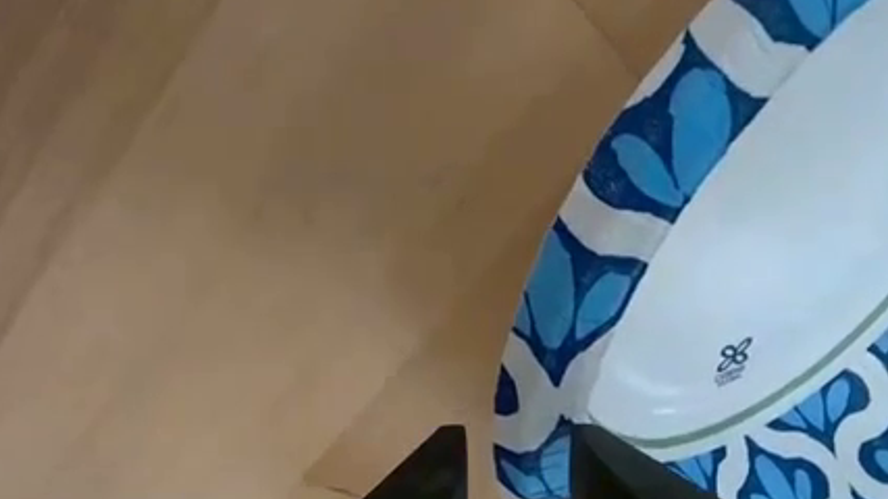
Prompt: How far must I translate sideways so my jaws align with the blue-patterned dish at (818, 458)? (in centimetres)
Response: Right by 8.2 centimetres

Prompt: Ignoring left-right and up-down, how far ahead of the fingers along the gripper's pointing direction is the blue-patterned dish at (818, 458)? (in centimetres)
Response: 5.4 centimetres

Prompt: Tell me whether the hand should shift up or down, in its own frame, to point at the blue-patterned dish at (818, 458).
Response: Down

